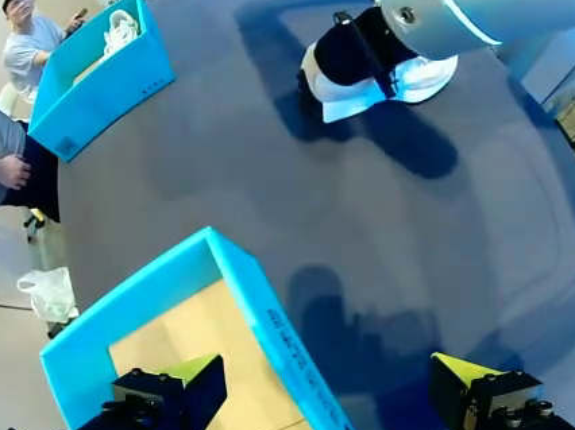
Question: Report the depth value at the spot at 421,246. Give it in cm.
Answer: 34.4

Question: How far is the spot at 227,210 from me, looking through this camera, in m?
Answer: 0.396

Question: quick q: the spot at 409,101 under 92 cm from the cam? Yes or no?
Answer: yes

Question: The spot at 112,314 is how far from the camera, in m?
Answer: 0.259

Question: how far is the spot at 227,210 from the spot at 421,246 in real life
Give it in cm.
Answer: 26.9

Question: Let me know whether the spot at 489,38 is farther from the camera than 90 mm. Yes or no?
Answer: yes

